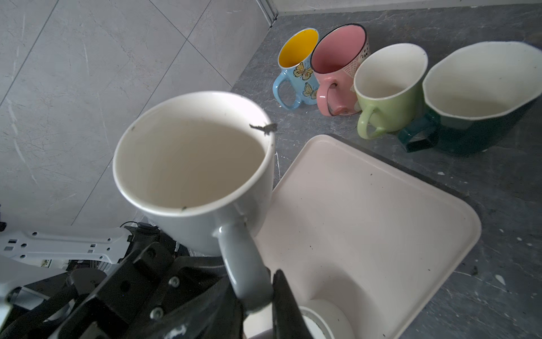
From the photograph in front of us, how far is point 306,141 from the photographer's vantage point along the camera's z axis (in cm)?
42.0

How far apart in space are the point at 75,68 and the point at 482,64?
2.633 ft

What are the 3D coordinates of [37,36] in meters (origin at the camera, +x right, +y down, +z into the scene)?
(-0.527, -0.294, 0.448)

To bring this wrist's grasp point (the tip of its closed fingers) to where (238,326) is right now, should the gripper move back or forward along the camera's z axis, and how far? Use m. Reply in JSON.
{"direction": "back", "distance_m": 0.032}

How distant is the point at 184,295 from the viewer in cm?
13.5

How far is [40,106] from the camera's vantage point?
0.501 m

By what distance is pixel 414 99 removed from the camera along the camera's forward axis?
248mm

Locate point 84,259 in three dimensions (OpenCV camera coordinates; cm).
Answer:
(-34.4, 16.3, 37.0)

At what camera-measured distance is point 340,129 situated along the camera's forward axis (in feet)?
1.248

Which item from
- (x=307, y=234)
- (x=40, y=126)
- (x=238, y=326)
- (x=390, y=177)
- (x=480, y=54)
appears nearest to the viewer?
(x=238, y=326)

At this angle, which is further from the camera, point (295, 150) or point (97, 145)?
point (97, 145)

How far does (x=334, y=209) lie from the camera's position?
0.334 metres

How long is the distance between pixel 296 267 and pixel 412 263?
0.555ft

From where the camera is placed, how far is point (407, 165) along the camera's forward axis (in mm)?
296

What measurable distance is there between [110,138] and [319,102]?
659 millimetres

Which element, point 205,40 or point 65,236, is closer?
point 65,236

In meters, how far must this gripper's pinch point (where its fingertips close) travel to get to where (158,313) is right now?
0.080

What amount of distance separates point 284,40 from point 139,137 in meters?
0.629

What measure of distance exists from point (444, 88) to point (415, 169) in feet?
0.370

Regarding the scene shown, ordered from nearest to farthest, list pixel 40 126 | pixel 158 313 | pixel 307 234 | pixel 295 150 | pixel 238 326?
pixel 238 326 < pixel 158 313 < pixel 307 234 < pixel 295 150 < pixel 40 126

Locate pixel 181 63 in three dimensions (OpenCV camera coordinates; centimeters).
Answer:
(-26.4, -33.0, 63.2)

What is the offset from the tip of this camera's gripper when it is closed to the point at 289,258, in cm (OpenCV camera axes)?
(5.2, 10.1, 25.4)

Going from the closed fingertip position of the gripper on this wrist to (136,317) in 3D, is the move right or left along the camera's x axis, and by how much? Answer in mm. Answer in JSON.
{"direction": "left", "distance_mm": 81}

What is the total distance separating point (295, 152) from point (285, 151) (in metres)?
0.027

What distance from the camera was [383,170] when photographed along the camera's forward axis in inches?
12.17

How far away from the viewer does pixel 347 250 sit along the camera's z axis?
301 millimetres

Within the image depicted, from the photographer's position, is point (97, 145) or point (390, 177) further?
point (97, 145)
